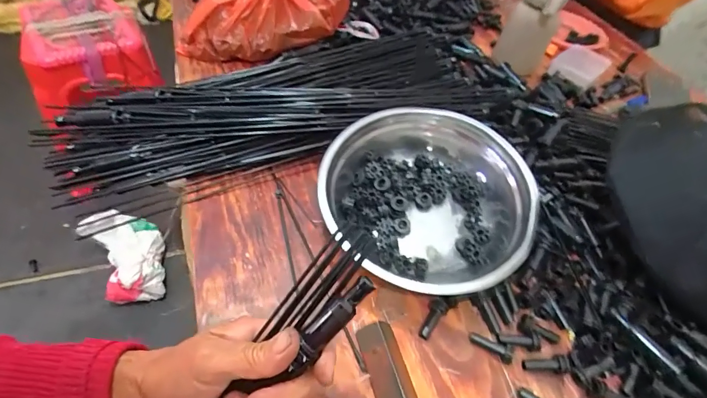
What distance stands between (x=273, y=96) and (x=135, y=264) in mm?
852

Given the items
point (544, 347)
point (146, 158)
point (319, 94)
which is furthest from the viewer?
point (319, 94)

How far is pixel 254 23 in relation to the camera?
0.593 metres

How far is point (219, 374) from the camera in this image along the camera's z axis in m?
0.239

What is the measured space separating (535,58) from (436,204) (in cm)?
40.4

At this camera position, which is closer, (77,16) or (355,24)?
(355,24)

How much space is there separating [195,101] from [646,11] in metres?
1.112

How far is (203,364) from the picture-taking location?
0.237 m

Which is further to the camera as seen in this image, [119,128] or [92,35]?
[92,35]

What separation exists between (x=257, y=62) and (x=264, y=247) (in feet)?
1.089

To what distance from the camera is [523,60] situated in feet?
2.266

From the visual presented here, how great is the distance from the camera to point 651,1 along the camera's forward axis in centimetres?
93.9

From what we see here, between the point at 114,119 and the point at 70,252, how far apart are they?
0.977 meters

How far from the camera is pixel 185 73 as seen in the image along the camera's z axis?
583 millimetres

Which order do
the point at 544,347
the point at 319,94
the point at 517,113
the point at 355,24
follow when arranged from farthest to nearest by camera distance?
the point at 355,24, the point at 517,113, the point at 319,94, the point at 544,347

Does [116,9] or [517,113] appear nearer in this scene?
[517,113]

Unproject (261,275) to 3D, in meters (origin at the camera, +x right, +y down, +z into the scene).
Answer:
(-0.093, 0.077, 0.395)

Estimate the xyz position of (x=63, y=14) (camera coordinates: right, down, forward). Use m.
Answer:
(-0.864, -0.548, 1.164)

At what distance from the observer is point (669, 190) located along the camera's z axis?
41.4 cm

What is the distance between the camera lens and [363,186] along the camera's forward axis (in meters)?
0.449

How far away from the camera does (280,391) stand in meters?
0.248

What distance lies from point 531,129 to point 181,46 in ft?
1.783

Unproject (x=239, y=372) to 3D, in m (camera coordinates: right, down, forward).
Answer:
(-0.070, 0.107, 0.242)
